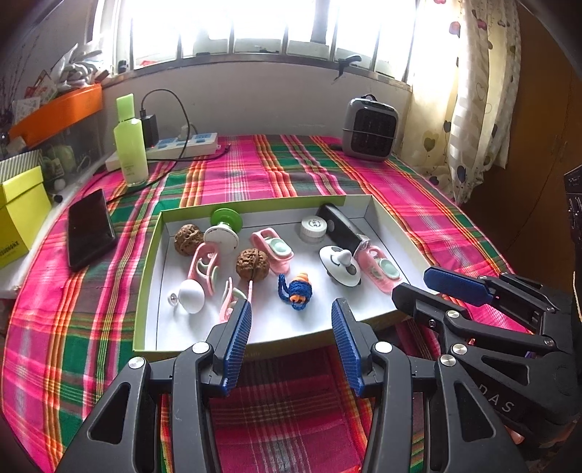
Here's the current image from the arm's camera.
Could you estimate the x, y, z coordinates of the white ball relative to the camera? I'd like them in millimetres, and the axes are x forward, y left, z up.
(152, 74, -37)
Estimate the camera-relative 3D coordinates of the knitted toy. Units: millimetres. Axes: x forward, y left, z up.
(169, -4, -33)
